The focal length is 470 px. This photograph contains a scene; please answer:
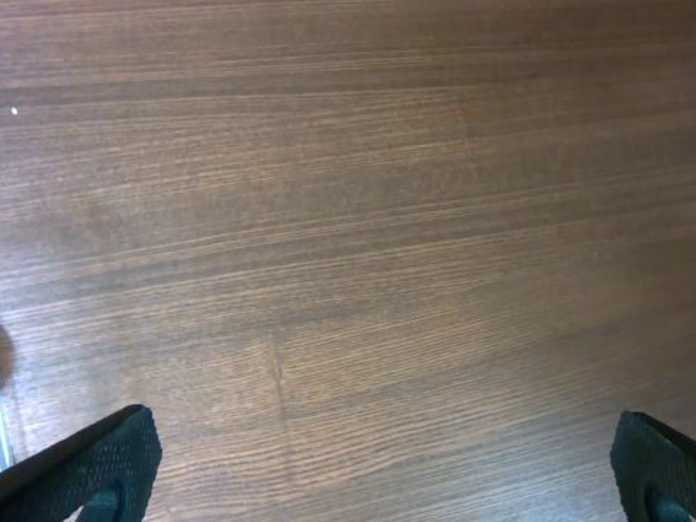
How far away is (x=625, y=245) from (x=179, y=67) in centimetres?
35.4

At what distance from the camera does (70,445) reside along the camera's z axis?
0.250 ft

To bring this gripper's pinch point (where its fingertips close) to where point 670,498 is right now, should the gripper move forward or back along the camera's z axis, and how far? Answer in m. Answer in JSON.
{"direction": "back", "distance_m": 0.022}

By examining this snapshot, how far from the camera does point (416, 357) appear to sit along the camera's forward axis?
1.039 feet

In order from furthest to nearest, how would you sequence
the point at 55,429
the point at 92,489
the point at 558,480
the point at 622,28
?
1. the point at 622,28
2. the point at 558,480
3. the point at 55,429
4. the point at 92,489

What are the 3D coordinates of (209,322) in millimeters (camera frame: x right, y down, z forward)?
(-88, 39, 308)

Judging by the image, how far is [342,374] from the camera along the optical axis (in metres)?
0.310

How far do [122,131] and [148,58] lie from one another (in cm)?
5.6

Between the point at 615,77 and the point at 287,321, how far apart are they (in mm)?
329

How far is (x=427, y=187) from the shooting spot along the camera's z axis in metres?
0.338

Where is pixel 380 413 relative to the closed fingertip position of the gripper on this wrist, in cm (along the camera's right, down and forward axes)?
(1.5, 6.6, 21.3)

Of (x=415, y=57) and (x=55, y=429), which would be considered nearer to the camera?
(x=55, y=429)

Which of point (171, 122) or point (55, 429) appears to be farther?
point (171, 122)

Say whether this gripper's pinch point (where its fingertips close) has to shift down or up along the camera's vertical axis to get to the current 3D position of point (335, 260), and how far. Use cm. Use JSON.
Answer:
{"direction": "up", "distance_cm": 3.5}

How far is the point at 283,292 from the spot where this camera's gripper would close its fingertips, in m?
0.227

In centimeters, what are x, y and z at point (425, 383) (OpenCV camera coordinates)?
(5.3, 8.3, 31.4)

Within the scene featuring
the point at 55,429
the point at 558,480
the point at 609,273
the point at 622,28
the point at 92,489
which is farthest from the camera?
the point at 622,28

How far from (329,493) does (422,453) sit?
0.064m

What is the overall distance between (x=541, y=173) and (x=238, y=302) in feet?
0.792

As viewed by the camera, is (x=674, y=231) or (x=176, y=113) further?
(x=674, y=231)

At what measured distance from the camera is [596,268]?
341 mm

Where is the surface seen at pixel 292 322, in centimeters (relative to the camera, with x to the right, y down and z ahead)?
(-3.6, 4.0, 31.3)

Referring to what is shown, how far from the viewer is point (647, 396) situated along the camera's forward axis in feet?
1.075

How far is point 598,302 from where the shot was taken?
337mm

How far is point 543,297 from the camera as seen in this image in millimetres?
333

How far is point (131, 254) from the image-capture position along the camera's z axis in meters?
0.310

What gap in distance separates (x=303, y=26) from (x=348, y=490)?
0.325m
